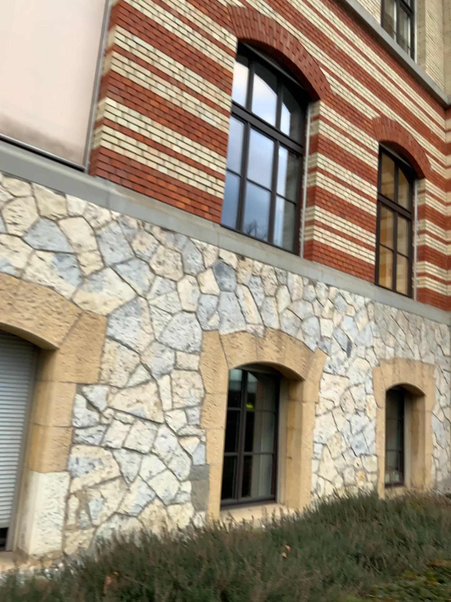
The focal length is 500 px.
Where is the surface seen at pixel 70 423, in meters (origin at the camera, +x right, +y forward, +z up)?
(-1.26, 4.11, -1.05)

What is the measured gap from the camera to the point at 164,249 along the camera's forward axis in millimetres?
4918

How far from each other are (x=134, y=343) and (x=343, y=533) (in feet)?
7.68

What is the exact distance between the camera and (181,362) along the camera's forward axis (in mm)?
4902

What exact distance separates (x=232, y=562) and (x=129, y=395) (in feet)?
6.24

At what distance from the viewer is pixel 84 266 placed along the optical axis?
432cm

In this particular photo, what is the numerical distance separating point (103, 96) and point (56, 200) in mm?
1287

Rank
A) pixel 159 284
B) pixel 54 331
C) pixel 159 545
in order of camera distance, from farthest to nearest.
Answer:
pixel 159 284 → pixel 54 331 → pixel 159 545

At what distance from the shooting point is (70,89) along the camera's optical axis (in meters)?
4.66

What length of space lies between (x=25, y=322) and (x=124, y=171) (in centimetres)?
174

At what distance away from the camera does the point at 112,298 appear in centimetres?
451

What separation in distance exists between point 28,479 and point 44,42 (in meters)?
3.75

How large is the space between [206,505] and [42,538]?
161cm

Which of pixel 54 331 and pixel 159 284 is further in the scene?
pixel 159 284

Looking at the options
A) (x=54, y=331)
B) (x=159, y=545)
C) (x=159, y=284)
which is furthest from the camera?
(x=159, y=284)

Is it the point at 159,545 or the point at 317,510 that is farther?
the point at 317,510

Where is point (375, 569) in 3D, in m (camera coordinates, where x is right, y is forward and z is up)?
(0.99, 3.28, -1.79)

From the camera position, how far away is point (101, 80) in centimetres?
480

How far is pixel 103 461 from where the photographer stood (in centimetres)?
429

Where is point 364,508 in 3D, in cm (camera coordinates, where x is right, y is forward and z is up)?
(126, 453, -192)

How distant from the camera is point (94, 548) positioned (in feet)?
10.4

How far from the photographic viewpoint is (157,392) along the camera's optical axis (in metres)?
4.72
